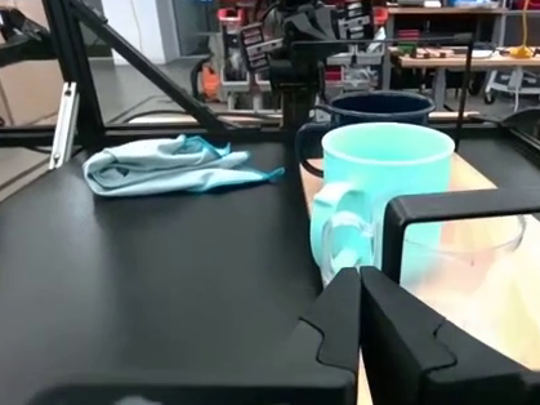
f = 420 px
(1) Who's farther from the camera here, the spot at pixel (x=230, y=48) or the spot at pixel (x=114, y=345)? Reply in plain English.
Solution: Comparing the spot at pixel (x=114, y=345) and the spot at pixel (x=230, y=48), the more distant object is the spot at pixel (x=230, y=48).
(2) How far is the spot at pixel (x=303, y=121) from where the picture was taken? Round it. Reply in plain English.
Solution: The distance between the lens and the spot at pixel (x=303, y=121) is 29 inches.
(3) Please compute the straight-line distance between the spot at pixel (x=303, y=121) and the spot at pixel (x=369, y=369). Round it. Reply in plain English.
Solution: The distance separating the spot at pixel (x=303, y=121) and the spot at pixel (x=369, y=369) is roughly 26 inches.
